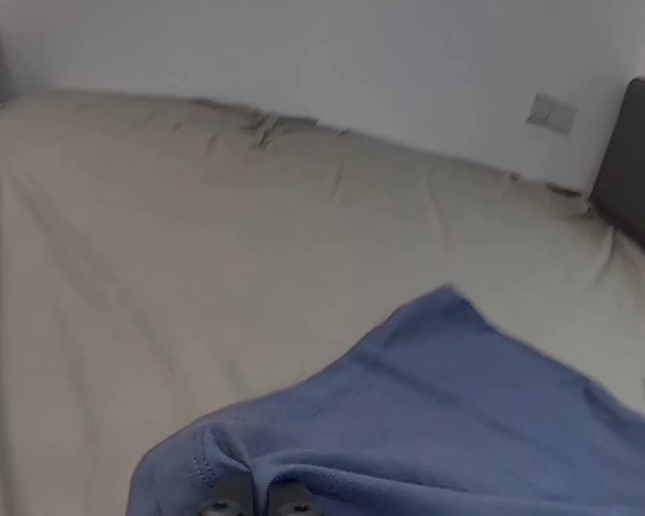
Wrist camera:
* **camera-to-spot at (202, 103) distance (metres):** 1.3
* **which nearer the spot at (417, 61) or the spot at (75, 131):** spot at (75, 131)
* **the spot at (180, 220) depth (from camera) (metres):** 0.6
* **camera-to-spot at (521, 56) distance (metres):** 1.3
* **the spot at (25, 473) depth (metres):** 0.2
